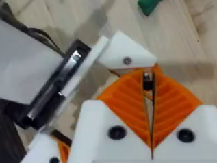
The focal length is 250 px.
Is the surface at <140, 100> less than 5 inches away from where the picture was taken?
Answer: No.
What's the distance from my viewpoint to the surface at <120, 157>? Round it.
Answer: 5 inches.
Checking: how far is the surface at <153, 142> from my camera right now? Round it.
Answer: 5 inches.
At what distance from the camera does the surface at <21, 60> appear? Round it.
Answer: 9 inches.
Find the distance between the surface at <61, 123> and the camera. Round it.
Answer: 18 inches.
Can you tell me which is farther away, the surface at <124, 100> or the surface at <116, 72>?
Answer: The surface at <116, 72>.
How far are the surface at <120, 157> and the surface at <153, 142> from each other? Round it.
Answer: 1 inch.
